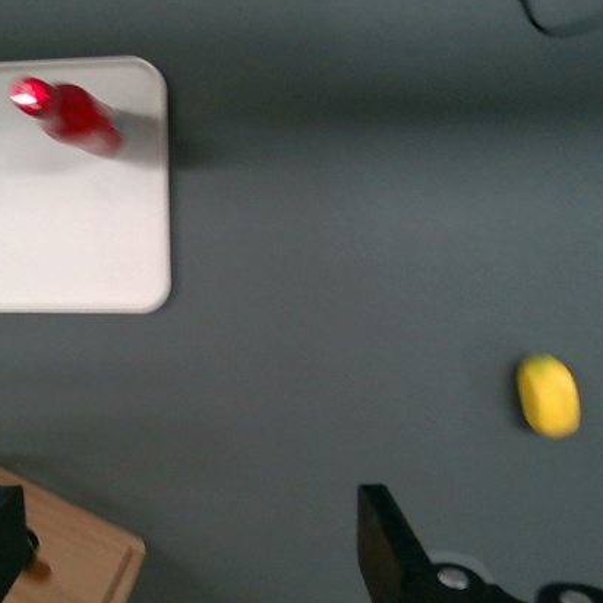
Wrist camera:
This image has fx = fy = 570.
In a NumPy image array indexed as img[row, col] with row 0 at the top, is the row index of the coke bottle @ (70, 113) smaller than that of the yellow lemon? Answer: yes
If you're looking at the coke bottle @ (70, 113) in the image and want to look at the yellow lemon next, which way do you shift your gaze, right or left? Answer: right
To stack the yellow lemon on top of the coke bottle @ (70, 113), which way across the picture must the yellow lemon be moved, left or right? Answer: left
